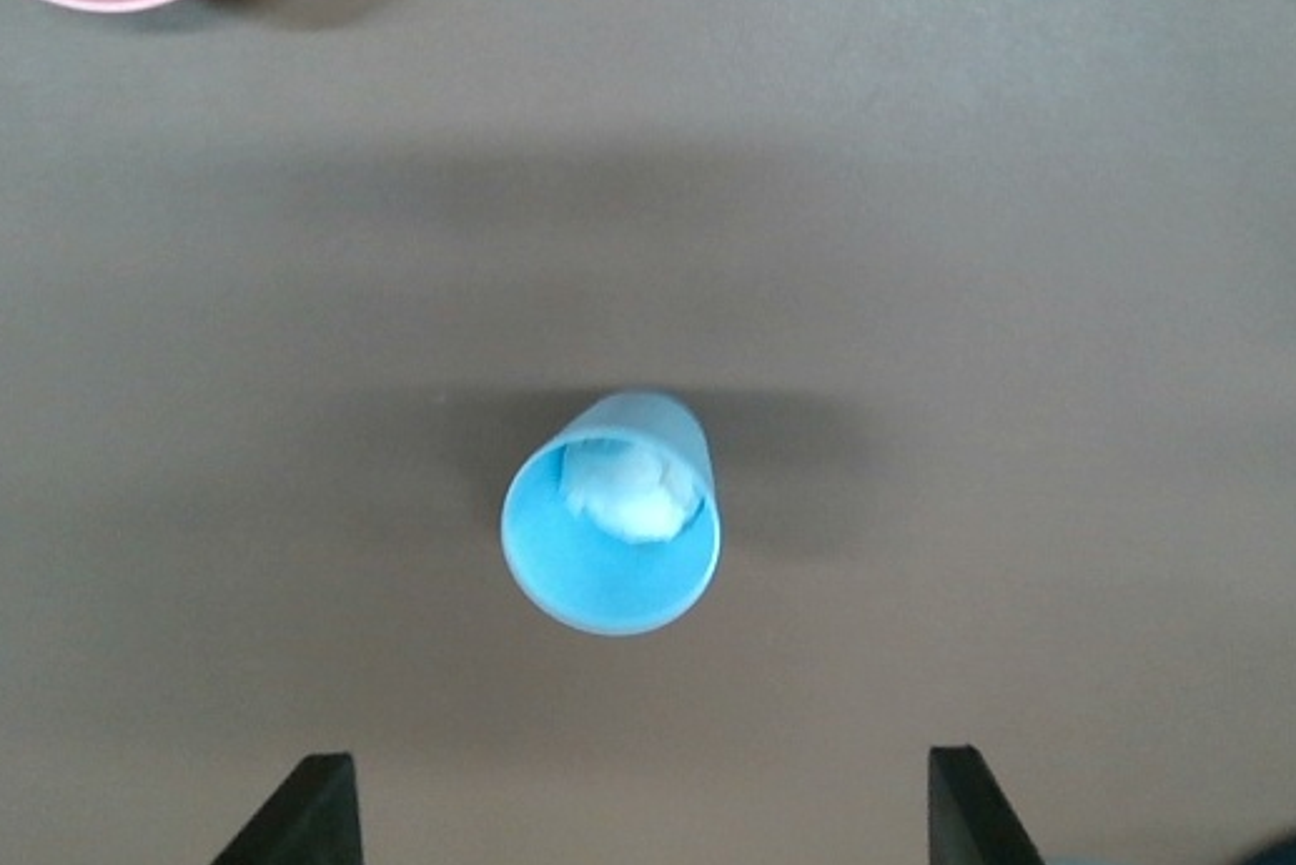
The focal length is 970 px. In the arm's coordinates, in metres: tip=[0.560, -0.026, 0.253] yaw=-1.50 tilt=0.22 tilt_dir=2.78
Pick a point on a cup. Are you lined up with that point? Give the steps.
Cup: at (612, 522)
Going straight down, the gripper lands at: (734, 365)
Offset right in the image ~ -0.048 m
Offset up in the image ~ -0.060 m
Image right, in the arm's axes = (cos(yaw), sin(yaw)) = (cos(-1.50), sin(-1.50)) = (0.071, -0.997)
Image up, in the arm's axes = (-sin(yaw), cos(yaw)) = (0.997, 0.071)
Move = offset right * image right + offset up * image up = -0.048 * (0.071, -0.997) + (-0.060) * (0.997, 0.071) = (-0.063, 0.044) m
Target = tip + move = (0.560, -0.026) + (-0.063, 0.044) = (0.497, 0.018) m
Length of the move = sqrt((-0.063)**2 + 0.044**2) = 0.077 m
Lined up (within 0.02 m)? 0.077 >= 0.02, so no
